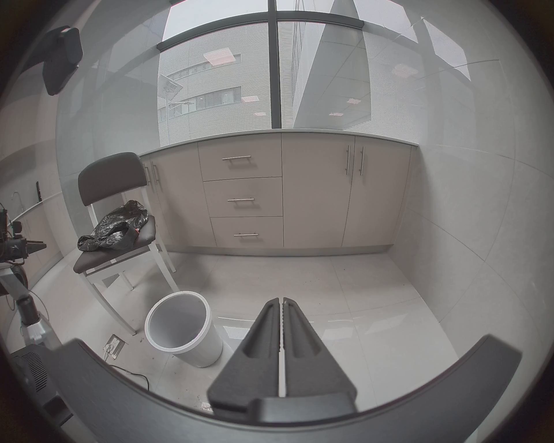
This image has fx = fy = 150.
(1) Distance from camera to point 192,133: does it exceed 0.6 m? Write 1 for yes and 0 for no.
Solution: 1
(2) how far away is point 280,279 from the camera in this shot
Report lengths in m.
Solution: 0.85
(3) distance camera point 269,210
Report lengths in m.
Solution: 0.84
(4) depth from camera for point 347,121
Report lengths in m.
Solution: 1.05
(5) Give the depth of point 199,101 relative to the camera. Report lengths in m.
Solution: 1.03
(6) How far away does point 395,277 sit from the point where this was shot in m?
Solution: 0.76
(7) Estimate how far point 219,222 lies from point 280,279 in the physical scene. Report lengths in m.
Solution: 0.51
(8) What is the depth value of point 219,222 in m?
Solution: 0.89
